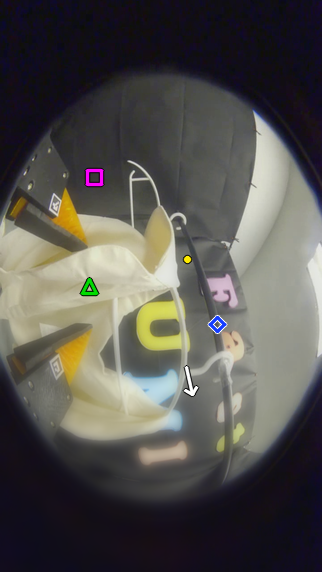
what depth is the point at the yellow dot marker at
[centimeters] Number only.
109
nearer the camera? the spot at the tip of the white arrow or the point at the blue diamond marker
point at the blue diamond marker
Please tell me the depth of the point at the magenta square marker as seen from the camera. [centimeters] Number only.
62
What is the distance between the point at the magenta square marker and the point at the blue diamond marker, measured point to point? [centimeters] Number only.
104
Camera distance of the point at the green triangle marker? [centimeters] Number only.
12
